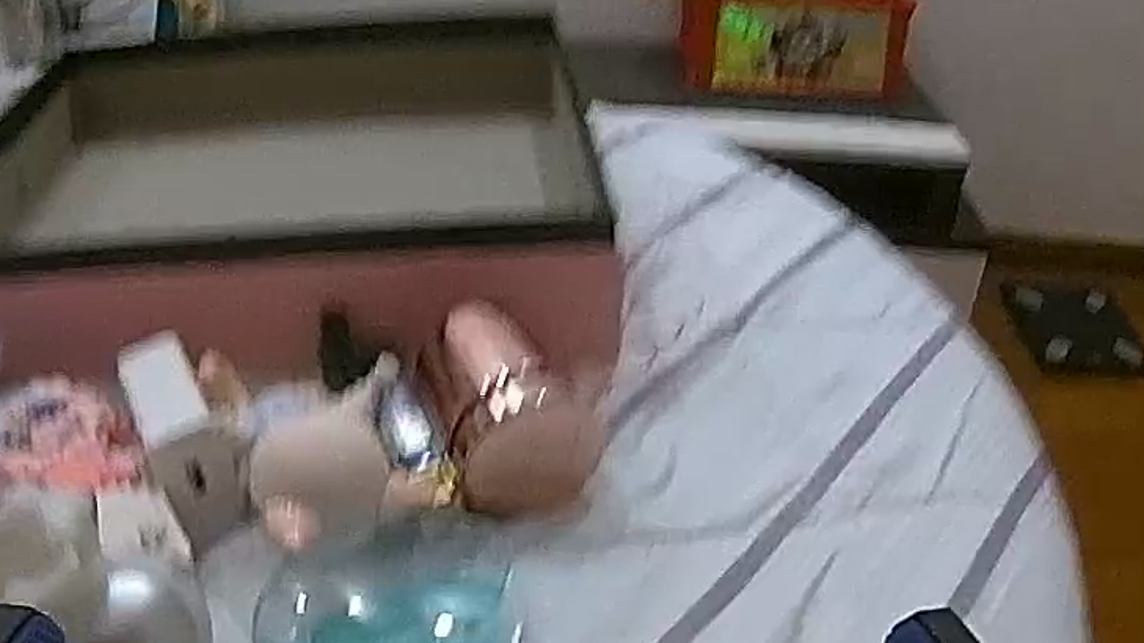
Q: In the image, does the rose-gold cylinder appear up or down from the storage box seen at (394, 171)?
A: down
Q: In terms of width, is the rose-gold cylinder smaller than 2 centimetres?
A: no
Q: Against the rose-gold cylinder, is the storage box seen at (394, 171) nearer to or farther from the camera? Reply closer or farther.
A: farther
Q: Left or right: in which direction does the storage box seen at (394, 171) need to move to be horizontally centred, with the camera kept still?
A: right
